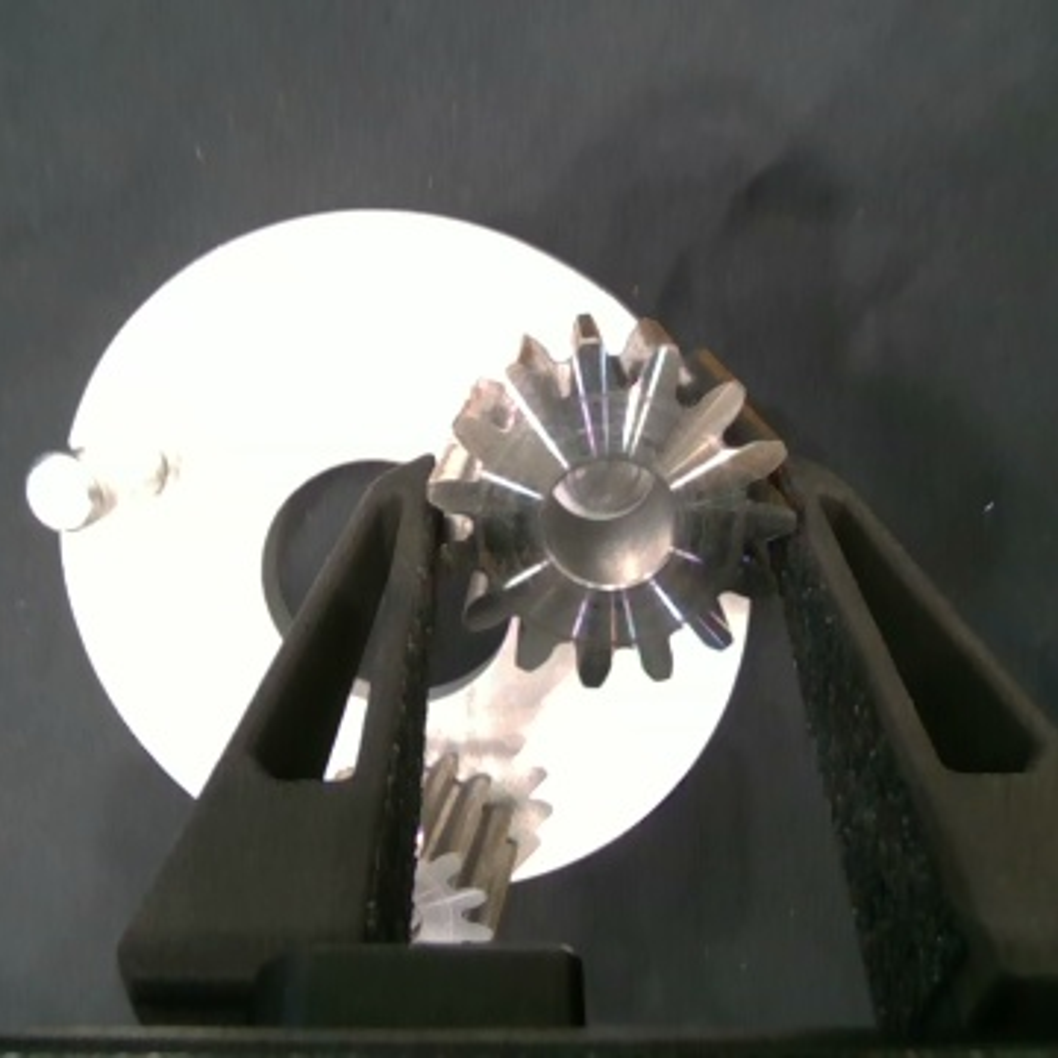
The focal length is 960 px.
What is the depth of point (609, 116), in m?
0.159
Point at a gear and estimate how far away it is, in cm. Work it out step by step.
Position in the image: (589, 483)
Endpoints: (521, 665), (681, 368)
Span in the image = √((681 − 521)² + (665 − 368)²) = 337 px
Actual span ≈ 3.9 cm
Depth = focal length × actual span / span in the image = 960 × 3.9 / 337 = 11.1 cm
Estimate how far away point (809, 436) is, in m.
0.168
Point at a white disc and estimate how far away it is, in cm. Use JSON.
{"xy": [301, 357], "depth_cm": 17.0}
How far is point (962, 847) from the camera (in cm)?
7.0
